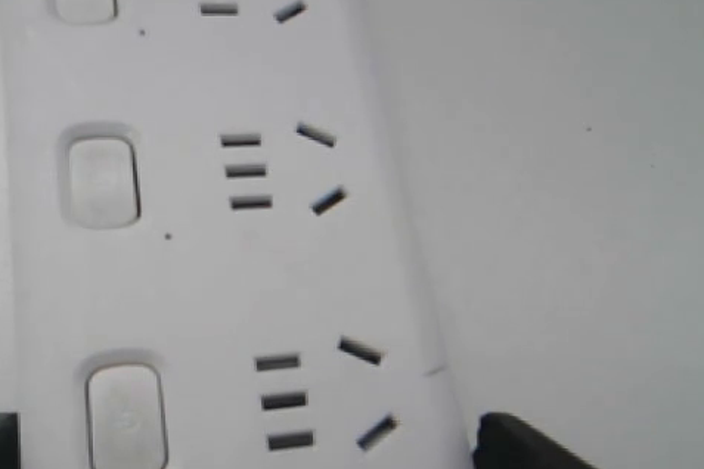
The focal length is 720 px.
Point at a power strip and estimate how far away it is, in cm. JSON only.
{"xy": [247, 466], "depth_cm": 10.8}
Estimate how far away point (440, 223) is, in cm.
16.1
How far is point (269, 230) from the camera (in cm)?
12.2
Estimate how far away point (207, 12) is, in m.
0.14
